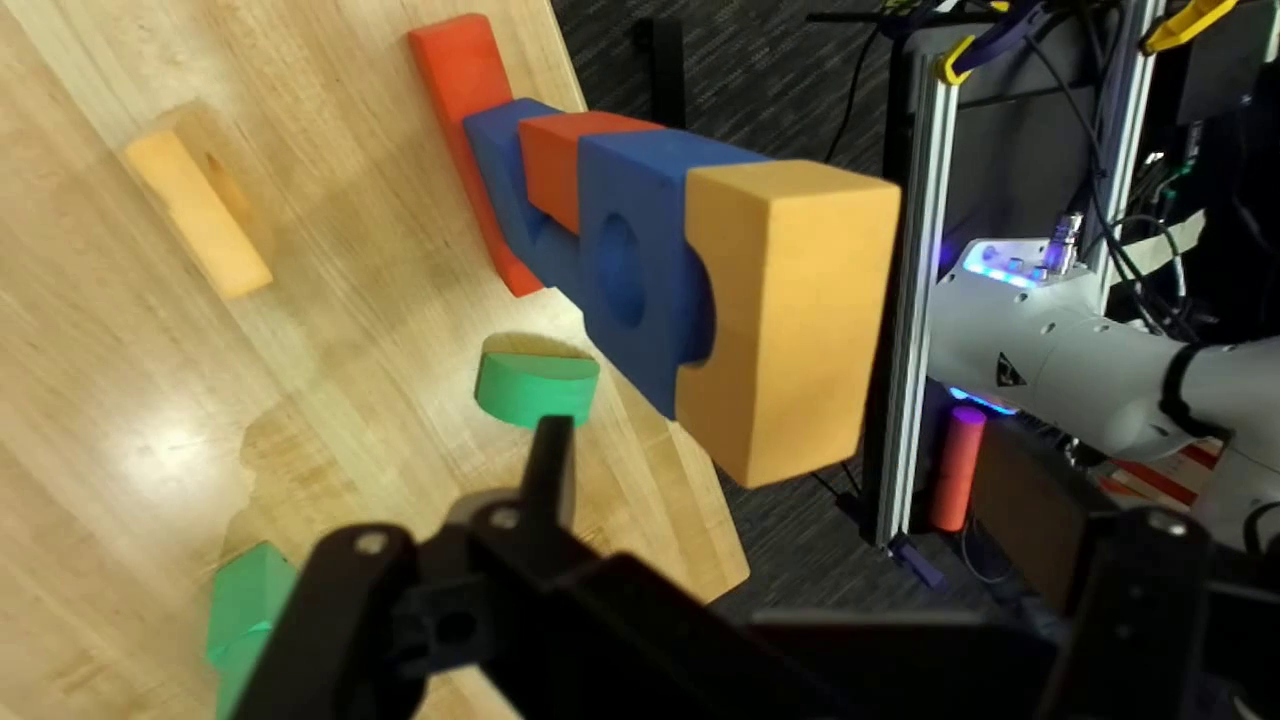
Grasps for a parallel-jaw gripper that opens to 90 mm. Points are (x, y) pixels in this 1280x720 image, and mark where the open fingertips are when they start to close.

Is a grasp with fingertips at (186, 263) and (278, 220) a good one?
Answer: Yes

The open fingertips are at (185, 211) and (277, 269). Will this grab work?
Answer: No

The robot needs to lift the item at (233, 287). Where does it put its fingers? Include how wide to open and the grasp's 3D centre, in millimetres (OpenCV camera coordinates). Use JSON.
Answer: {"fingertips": [[161, 222], [252, 181]], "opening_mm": 44, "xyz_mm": [-204, -75, 346]}

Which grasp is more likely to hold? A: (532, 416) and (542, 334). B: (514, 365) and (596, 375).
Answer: A

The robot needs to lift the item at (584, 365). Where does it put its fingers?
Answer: [[517, 326], [518, 431]]

